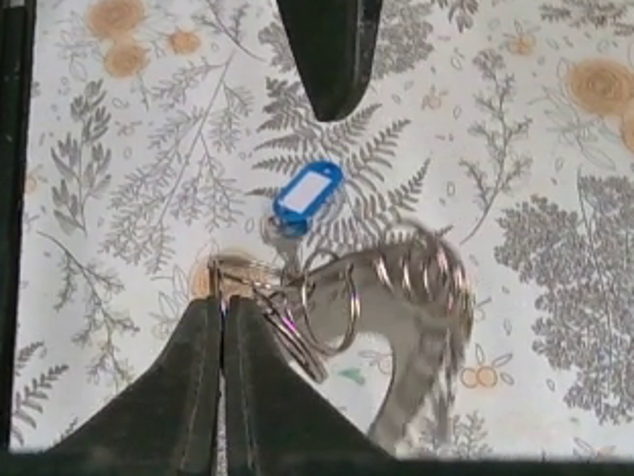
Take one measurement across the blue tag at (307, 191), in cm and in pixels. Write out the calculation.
Physical size: about 4.7 cm
Endpoints: (279, 231), (328, 163)
Size in the image = sqrt((328 - 279)^2 + (231 - 163)^2) = 84 px
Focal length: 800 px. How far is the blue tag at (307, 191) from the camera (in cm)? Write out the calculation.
Depth = focal length * physical size / size in the image = 800 * 4.7 / 84 = 44.8 cm
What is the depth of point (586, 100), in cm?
44.2
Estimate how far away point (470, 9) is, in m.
0.489
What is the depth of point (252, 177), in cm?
44.8
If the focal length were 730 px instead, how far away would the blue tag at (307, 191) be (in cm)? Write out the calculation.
Depth = focal length * physical size / size in the image = 730 * 4.7 / 84 = 40.8 cm
